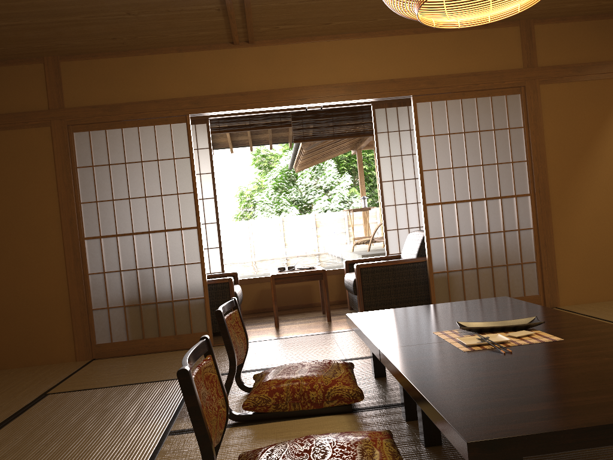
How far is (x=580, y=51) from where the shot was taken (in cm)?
462

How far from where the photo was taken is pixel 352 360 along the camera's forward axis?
3.48 meters

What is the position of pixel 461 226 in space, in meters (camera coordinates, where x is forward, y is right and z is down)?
(7.94, 2.32, -0.21)

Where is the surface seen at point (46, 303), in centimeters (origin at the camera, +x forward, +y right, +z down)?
(435, -213, 52)

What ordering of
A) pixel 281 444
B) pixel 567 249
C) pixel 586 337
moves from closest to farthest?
1. pixel 281 444
2. pixel 586 337
3. pixel 567 249

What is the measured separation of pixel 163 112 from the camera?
4.39m

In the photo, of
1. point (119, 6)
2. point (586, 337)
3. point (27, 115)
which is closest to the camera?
point (586, 337)

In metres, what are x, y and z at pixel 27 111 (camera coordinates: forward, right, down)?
(4.31, -2.27, -1.05)

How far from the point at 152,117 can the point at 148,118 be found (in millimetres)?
50

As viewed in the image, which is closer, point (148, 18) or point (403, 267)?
point (148, 18)

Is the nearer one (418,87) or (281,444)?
(281,444)

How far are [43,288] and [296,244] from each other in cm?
815

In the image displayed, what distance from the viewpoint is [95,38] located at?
13.3 ft

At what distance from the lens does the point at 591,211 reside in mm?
4642

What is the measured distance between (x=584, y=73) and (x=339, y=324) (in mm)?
3073

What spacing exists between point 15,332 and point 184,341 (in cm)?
136

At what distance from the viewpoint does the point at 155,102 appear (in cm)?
437

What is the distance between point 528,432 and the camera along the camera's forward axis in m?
1.24

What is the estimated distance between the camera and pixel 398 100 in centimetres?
620

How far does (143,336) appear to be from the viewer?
174 inches

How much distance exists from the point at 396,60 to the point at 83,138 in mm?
5519

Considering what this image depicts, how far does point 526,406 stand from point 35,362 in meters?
4.10

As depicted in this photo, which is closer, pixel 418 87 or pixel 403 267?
pixel 418 87
